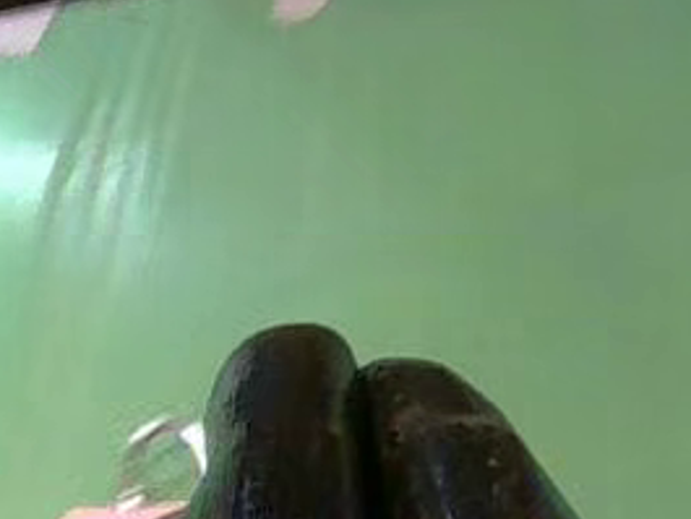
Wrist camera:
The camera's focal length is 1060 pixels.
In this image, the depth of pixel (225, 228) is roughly 0.26 m.
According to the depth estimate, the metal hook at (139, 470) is 0.21 m from the camera.
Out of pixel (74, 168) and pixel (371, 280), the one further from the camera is pixel (74, 168).
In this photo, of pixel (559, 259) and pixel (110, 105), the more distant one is pixel (110, 105).
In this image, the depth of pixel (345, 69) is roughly 0.30 m.
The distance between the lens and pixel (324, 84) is 0.30 m.
